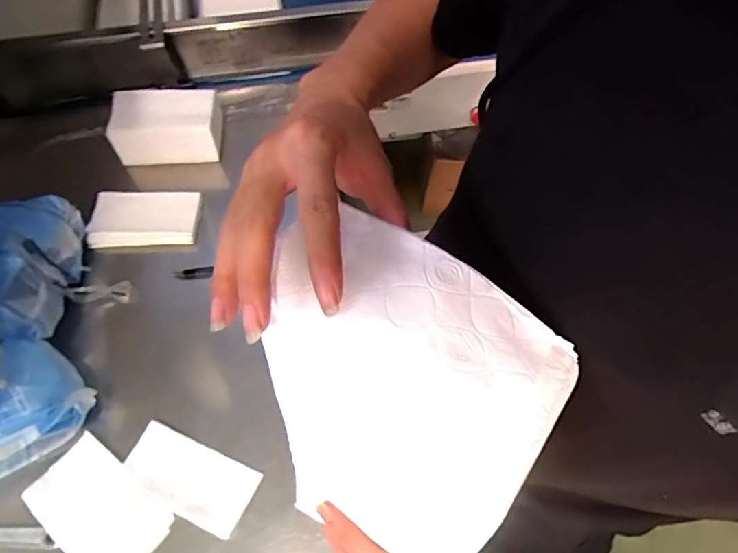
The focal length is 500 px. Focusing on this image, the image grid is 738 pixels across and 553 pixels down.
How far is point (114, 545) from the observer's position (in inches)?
21.79

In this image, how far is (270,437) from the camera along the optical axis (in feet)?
2.044

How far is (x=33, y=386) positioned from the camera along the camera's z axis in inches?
21.98

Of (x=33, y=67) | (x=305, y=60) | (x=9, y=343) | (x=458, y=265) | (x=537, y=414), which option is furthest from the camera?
(x=305, y=60)

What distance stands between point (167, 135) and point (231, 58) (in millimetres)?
331

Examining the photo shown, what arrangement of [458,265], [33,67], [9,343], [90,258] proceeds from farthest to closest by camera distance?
[33,67]
[90,258]
[9,343]
[458,265]

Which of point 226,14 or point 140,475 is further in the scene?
point 226,14

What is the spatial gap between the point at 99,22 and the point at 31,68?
716 mm

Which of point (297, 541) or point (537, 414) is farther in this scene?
point (297, 541)

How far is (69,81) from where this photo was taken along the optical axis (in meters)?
0.940

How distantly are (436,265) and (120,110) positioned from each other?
2.366ft

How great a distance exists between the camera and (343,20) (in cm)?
102.8

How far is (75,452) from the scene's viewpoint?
58.8 cm

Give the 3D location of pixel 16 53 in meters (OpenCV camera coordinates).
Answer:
(-0.599, -0.378, 0.844)

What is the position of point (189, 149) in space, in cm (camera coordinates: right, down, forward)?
(-28.4, -20.2, 78.9)

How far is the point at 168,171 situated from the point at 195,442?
0.450 m

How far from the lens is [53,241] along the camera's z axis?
0.645 meters

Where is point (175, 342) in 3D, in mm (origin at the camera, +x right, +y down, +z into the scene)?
(-265, 91, 680)

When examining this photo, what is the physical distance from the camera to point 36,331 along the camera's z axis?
61.0 cm

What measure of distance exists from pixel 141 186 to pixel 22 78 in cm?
32.4

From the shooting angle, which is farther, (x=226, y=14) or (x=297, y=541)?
(x=226, y=14)

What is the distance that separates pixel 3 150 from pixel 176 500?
73.0cm

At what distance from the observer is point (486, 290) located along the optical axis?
0.256m
